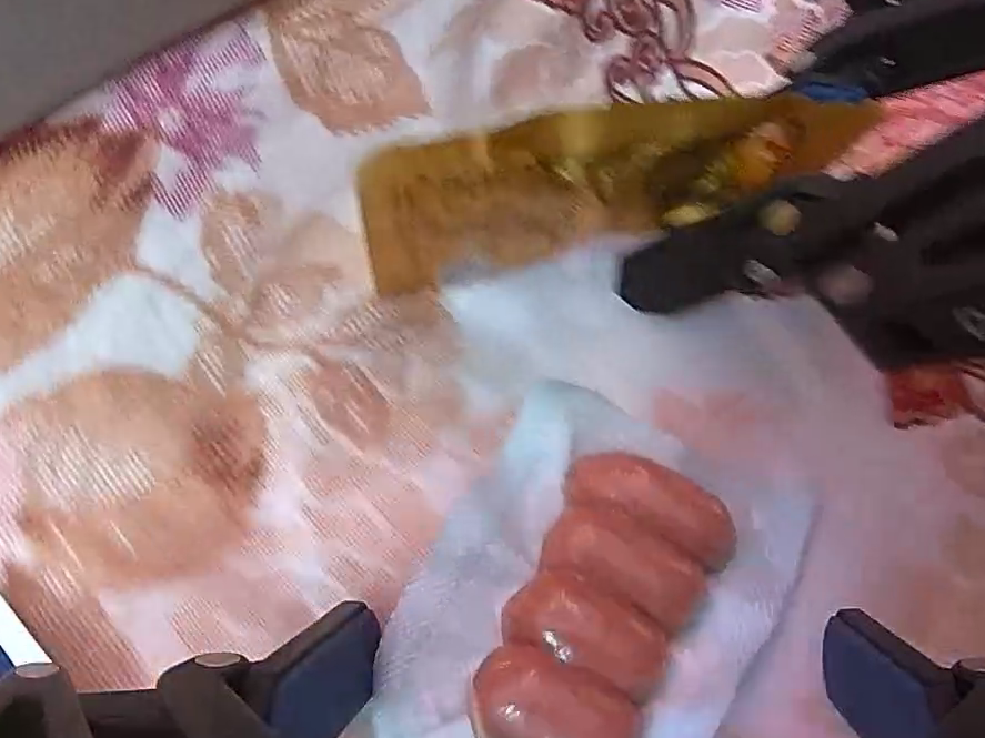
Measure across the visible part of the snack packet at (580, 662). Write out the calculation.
True span ≈ 6.4 cm
Edge pixels: (419, 574), (713, 735)
Apparent span = sqrt((713 - 419)^2 + (735 - 574)^2) = 335 px
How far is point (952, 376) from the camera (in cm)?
18.8
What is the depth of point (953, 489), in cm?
17.6
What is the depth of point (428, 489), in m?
0.16
